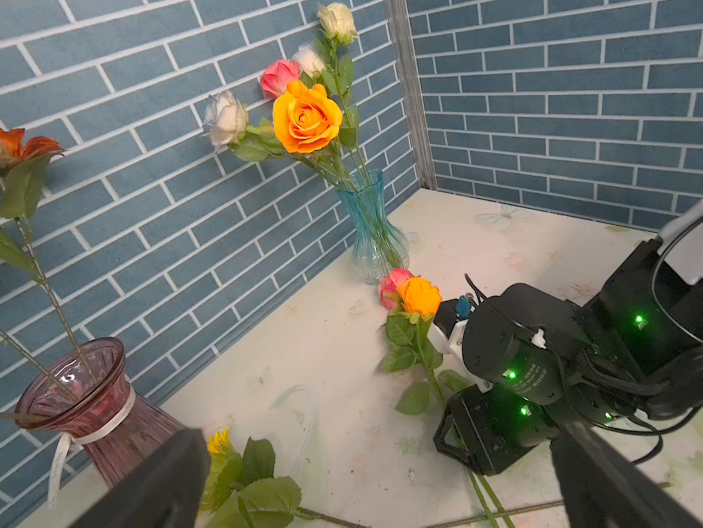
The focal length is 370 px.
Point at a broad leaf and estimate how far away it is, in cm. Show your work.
Location: (26, 178)
Edges: (13, 218), (31, 159)
Apparent span = √((31 − 13)² + (218 − 159)²) = 62 px
Actual span ≈ 5.9 cm
Depth = focal length × actual span ÷ apparent span = 370 × 5.9 ÷ 62 = 35.2 cm
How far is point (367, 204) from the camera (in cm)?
61.6
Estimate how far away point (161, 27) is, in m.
0.528
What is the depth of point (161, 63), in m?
0.535
